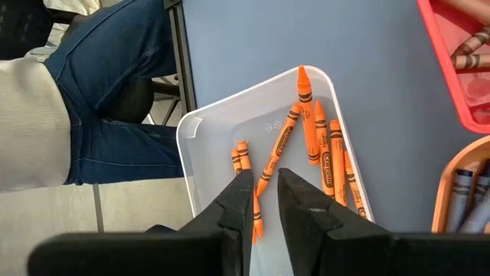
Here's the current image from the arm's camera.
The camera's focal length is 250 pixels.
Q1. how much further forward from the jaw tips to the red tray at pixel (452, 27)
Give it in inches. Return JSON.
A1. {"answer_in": 3.4}

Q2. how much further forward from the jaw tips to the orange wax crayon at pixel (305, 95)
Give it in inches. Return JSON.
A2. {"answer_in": 2.5}

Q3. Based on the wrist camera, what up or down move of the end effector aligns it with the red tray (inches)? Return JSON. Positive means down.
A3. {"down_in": -2.6}

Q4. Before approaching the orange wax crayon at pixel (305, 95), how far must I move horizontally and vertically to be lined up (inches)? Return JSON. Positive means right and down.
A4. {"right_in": 1.1, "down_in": -1.0}

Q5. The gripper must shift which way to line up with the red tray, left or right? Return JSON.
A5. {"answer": "right"}

